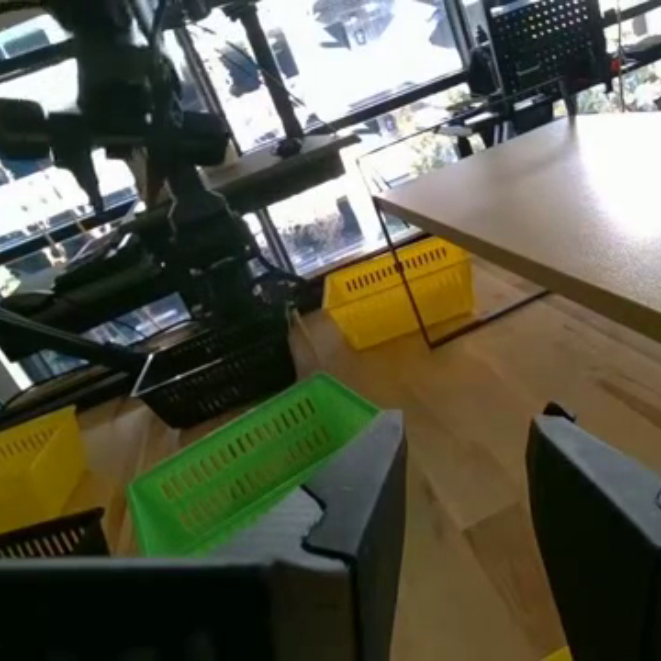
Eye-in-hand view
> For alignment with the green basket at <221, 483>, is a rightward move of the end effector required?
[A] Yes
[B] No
[B]
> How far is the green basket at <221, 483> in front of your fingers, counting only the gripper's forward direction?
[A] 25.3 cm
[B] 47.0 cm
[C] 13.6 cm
[A]
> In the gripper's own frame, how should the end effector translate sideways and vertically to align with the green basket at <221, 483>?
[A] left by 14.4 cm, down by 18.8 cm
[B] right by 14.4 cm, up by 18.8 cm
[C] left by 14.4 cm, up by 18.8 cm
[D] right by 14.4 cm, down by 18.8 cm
[A]
